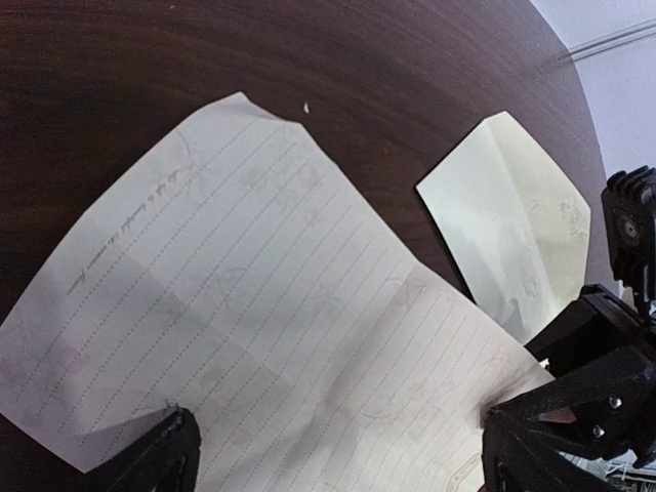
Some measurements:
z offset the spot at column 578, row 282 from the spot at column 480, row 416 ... 12 centimetres
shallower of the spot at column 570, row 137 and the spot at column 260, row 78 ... The spot at column 260, row 78
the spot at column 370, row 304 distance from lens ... 14 centimetres
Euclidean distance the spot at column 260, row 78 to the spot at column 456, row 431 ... 18 centimetres
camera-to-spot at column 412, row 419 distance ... 14 centimetres
